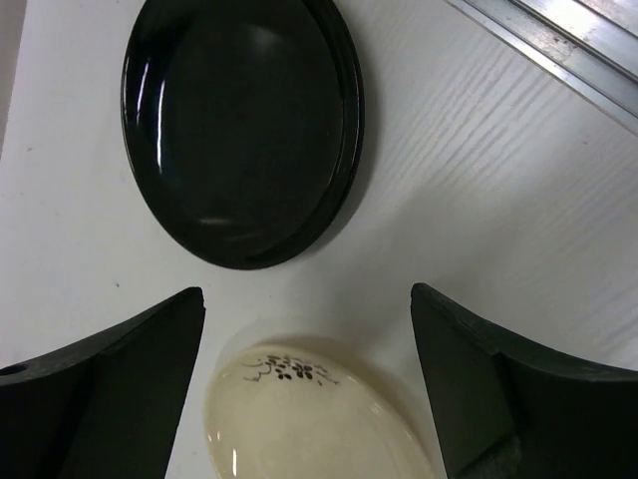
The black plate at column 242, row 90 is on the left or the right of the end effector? Left.
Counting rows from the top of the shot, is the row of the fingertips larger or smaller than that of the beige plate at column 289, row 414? Smaller.
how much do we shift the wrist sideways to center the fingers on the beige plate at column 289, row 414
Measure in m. Left 0.013 m.
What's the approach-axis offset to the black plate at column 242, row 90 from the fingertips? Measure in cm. Roughly 10.1 cm.
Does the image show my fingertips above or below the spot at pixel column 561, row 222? Below.
